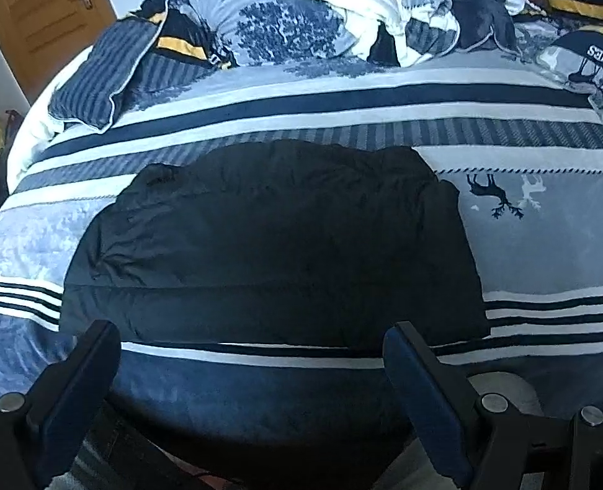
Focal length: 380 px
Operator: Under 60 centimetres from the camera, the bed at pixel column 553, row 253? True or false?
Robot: true
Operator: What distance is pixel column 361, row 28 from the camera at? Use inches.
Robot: 35.7 inches
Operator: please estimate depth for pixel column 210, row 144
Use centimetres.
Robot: 78.4 centimetres
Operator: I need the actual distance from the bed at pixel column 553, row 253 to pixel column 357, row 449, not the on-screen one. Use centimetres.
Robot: 35.6 centimetres
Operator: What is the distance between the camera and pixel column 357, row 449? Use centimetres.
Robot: 40.1 centimetres
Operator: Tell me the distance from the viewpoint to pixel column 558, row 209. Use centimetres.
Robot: 48.7 centimetres
